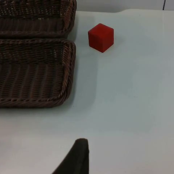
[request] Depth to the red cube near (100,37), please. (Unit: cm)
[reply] 56.2 centimeters
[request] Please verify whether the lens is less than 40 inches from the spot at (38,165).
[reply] yes
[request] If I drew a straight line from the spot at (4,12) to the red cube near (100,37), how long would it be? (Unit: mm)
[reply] 333 millimeters
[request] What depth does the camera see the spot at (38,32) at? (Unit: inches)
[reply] 21.8 inches
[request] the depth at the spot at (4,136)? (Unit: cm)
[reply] 44.6 centimeters
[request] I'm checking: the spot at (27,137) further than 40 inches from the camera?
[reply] no
